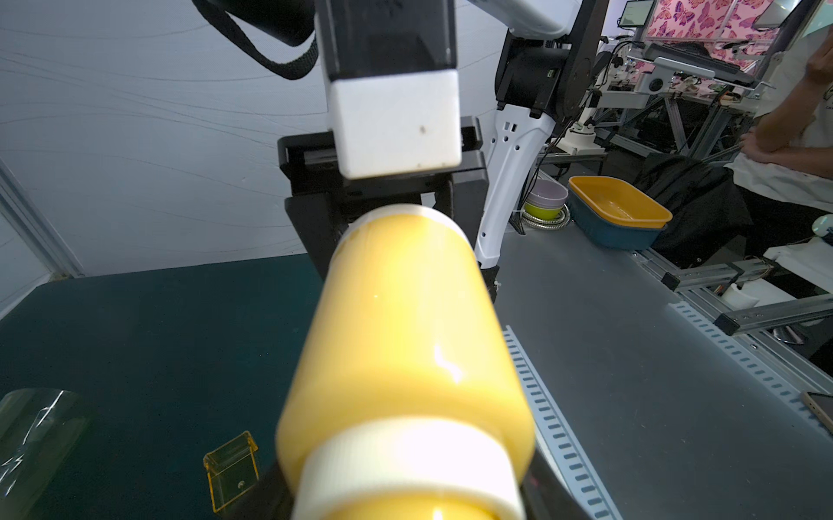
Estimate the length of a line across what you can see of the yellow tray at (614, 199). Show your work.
Physical span ≈ 23.7 cm
Opposite edges: (577, 175), (658, 228)
Span in pixels = sqrt((658 - 577)^2 + (228 - 175)^2) = 97 px
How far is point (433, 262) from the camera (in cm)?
8.4
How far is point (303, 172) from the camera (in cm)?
14.6
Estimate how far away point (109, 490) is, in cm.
32.4
